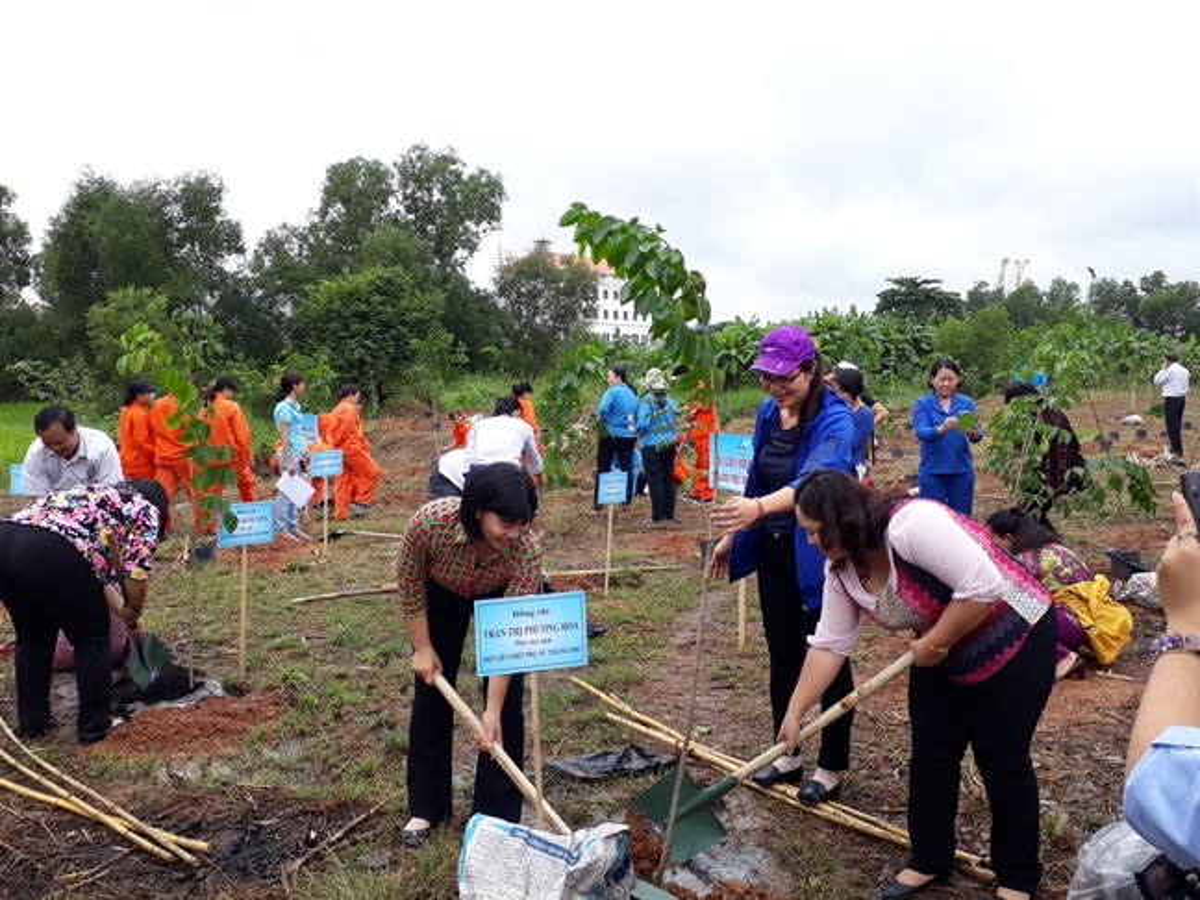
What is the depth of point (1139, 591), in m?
6.012
